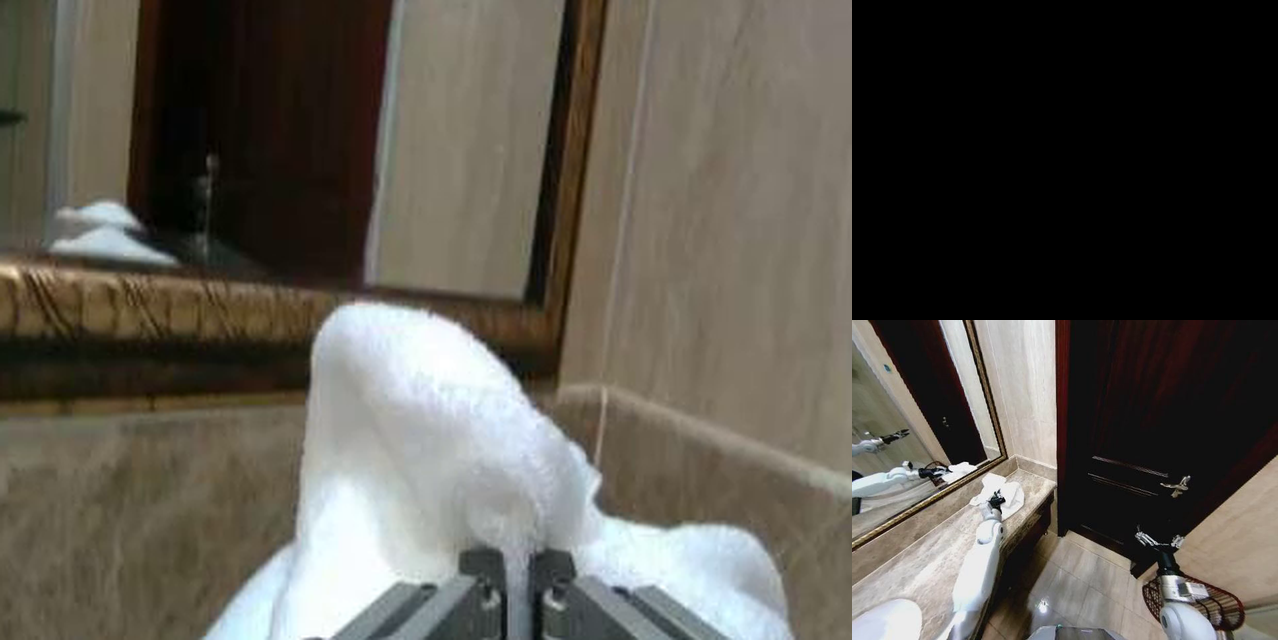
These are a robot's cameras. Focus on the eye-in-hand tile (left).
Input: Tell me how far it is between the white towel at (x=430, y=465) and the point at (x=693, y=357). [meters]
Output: Around 0.428 m, point to point.
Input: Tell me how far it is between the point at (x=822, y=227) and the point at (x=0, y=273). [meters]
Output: Around 0.520 m, point to point.
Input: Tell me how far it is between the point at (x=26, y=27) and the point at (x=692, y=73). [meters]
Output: Around 1.962 m, point to point.
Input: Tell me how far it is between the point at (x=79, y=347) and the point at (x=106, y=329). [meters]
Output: Around 0.012 m, point to point.
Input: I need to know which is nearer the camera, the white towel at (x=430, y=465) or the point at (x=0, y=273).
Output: That's the white towel at (x=430, y=465).
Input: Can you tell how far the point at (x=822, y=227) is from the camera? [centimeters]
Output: Approximately 49.2 cm.
